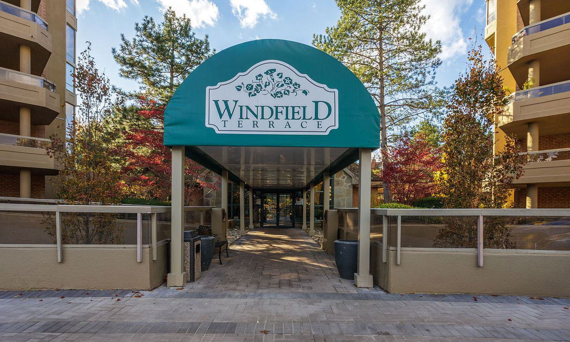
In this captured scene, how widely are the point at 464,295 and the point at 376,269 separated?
1.66 meters

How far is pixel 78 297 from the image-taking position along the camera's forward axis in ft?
17.6

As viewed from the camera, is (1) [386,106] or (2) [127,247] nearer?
(2) [127,247]

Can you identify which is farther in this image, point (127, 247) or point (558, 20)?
point (558, 20)

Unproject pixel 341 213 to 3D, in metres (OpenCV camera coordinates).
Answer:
(1.81, 1.38, 9.81)

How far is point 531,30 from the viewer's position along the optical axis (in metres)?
14.4

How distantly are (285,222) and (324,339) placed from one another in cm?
1824

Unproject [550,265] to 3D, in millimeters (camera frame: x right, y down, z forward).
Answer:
(5055, 1809, 5925)

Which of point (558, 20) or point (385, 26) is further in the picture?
point (385, 26)

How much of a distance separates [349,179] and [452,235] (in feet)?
60.1

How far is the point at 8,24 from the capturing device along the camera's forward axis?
13240 mm

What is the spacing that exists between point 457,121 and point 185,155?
6.29 m

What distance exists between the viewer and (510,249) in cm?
600

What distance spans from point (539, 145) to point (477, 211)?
13.5 m

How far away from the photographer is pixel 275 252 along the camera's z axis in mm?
10810

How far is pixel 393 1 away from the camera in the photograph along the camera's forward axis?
17.7m

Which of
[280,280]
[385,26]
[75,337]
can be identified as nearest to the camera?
[75,337]

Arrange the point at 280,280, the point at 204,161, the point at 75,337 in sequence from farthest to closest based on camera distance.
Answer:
1. the point at 204,161
2. the point at 280,280
3. the point at 75,337

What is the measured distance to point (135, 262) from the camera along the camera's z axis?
5.82m

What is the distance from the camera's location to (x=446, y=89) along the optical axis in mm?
18417

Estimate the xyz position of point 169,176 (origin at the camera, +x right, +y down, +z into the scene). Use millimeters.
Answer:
(-5995, 285, 15751)

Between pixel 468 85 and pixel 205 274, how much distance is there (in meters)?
7.72

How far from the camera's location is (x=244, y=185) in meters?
18.3
